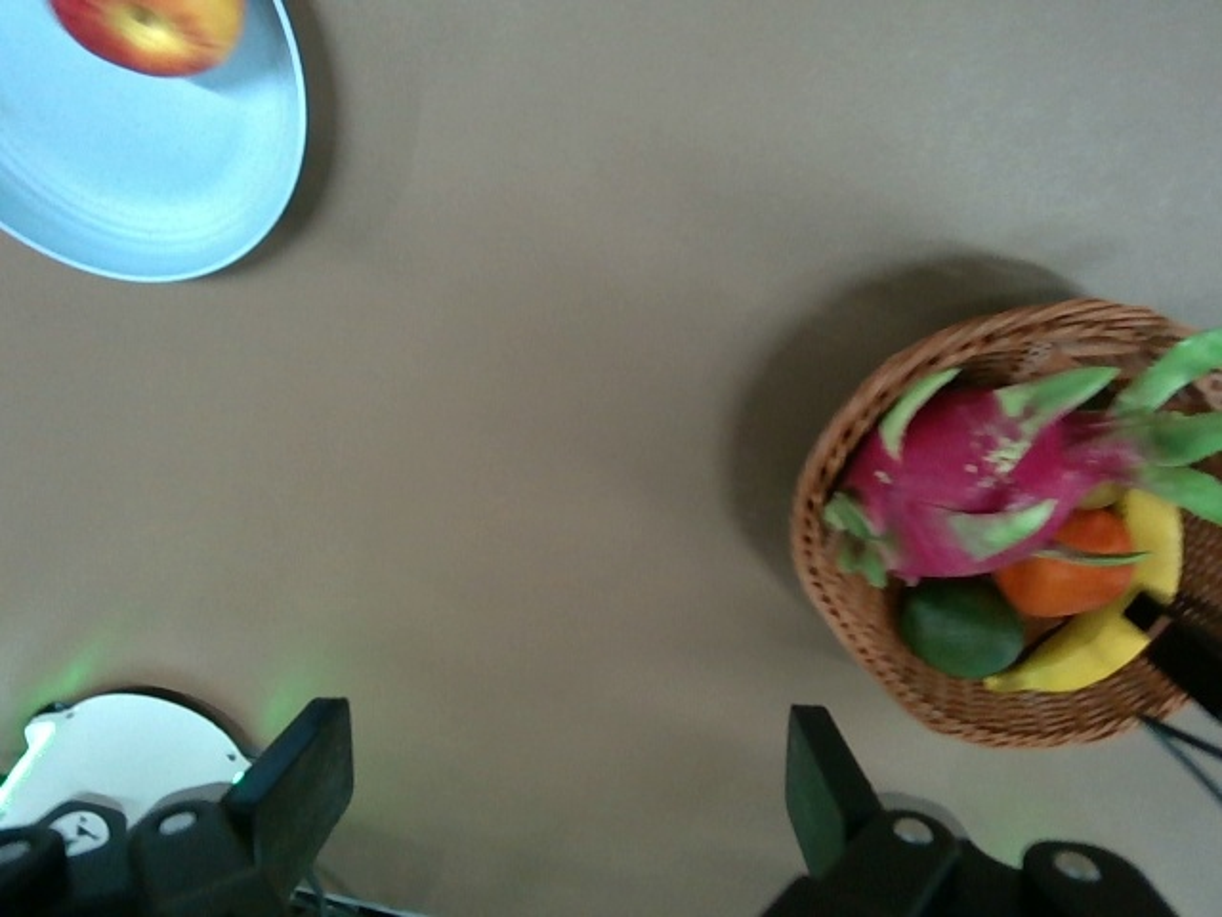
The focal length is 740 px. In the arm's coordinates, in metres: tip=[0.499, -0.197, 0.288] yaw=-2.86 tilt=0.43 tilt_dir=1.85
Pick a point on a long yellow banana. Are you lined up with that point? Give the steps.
Long yellow banana: pixel (1100, 640)
Going straight down, the gripper lands at: (595, 326)
Offset right in the image ≈ 0.295 m
Offset up in the image ≈ -0.176 m
Image right, in the arm's axes = (cos(yaw), sin(yaw)) = (cos(-2.86), sin(-2.86)) = (-0.961, -0.278)
Image up, in the arm's axes = (-sin(yaw), cos(yaw)) = (0.278, -0.961)
Move = offset right × image right + offset up × image up = 0.295 × (-0.961, -0.278) + (-0.176) × (0.278, -0.961) = (-0.332, 0.087) m
Goal = tip + move = (0.499, -0.197) + (-0.332, 0.087) = (0.167, -0.110) m
Distance to move = √((-0.332)² + 0.087²) = 0.343 m
Lined up (within 0.02 m)? 0.343 ≥ 0.02, so no
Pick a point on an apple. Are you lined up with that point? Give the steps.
Apple: pixel (146, 37)
Going straight down, the gripper lands at: (595, 326)
Offset right in the image ≈ -0.161 m
Offset up in the image ≈ 0.143 m
Image right, in the arm's axes = (cos(yaw), sin(yaw)) = (cos(-2.86), sin(-2.86)) = (-0.961, -0.278)
Image up, in the arm's axes = (-sin(yaw), cos(yaw)) = (0.278, -0.961)
Move = offset right × image right + offset up × image up = -0.161 × (-0.961, -0.278) + 0.143 × (0.278, -0.961) = (0.194, -0.093) m
Goal = tip + move = (0.499, -0.197) + (0.194, -0.093) = (0.693, -0.290) m
Distance to move = √(0.194² + (-0.093)²) = 0.215 m
Lined up (within 0.02 m)? 0.215 ≥ 0.02, so no
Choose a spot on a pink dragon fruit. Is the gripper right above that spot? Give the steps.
Pink dragon fruit: pixel (965, 482)
Going straight down, the gripper lands at: (595, 326)
Offset right in the image ≈ 0.165 m
Offset up in the image ≈ -0.035 m
Image right, in the arm's axes = (cos(yaw), sin(yaw)) = (cos(-2.86), sin(-2.86)) = (-0.961, -0.278)
Image up, in the arm's axes = (-sin(yaw), cos(yaw)) = (0.278, -0.961)
Move = offset right × image right + offset up × image up = 0.165 × (-0.961, -0.278) + (-0.035) × (0.278, -0.961) = (-0.168, -0.012) m
Goal = tip + move = (0.499, -0.197) + (-0.168, -0.012) = (0.331, -0.209) m
Distance to move = √((-0.168)² + (-0.012)²) = 0.168 m
Lined up (within 0.02 m)? 0.168 ≥ 0.02, so no
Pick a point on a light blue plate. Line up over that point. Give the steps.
Light blue plate: pixel (138, 176)
Going straight down, the gripper lands at: (595, 326)
Offset right in the image ≈ -0.225 m
Offset up in the image ≈ 0.086 m
Image right, in the arm's axes = (cos(yaw), sin(yaw)) = (cos(-2.86), sin(-2.86)) = (-0.961, -0.278)
Image up, in the arm's axes = (-sin(yaw), cos(yaw)) = (0.278, -0.961)
Move = offset right × image right + offset up × image up = -0.225 × (-0.961, -0.278) + 0.086 × (0.278, -0.961) = (0.240, -0.020) m
Goal = tip + move = (0.499, -0.197) + (0.240, -0.020) = (0.739, -0.217) m
Distance to move = √(0.240² + (-0.020)²) = 0.241 m
Lined up already (within 0.02 m)? 0.241 ≥ 0.02, so no
